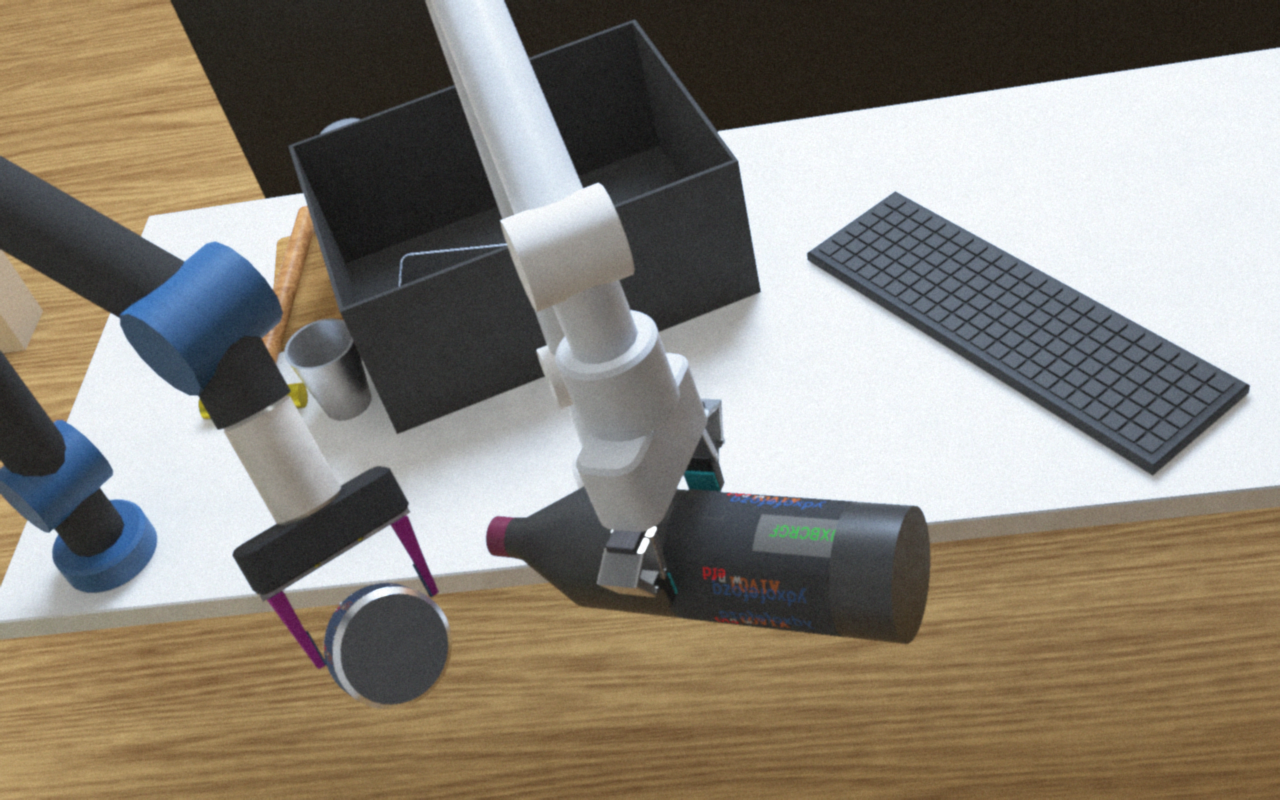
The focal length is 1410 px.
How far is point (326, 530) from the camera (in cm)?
95.4
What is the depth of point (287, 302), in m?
1.569
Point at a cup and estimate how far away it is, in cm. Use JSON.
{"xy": [335, 378], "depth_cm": 139.7}
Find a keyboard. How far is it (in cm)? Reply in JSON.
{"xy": [1031, 331], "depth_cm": 132.8}
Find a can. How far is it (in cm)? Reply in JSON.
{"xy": [387, 645], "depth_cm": 97.5}
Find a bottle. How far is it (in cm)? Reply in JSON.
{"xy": [748, 561], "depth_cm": 89.9}
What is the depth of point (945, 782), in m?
1.870
